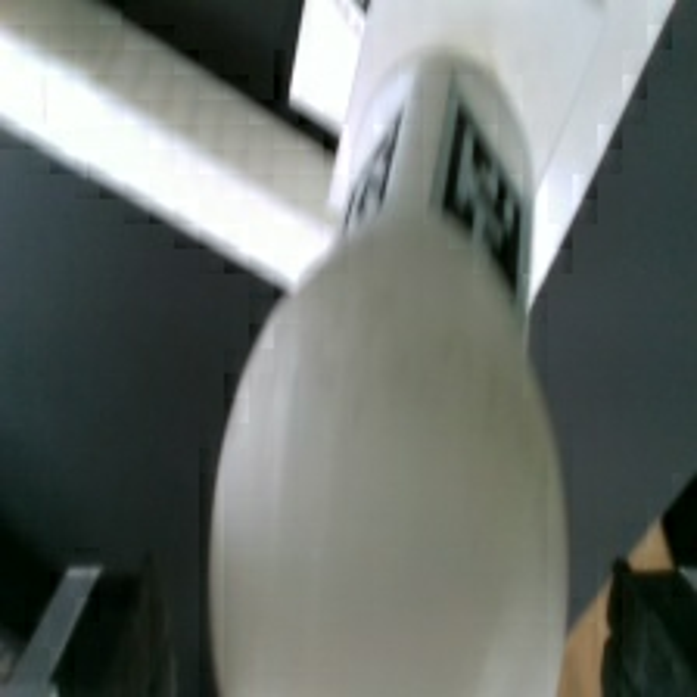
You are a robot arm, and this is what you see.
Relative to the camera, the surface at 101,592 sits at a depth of 7.6 centimetres.
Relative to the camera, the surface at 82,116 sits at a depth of 17.2 centimetres.
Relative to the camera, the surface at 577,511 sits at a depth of 29.4 centimetres.
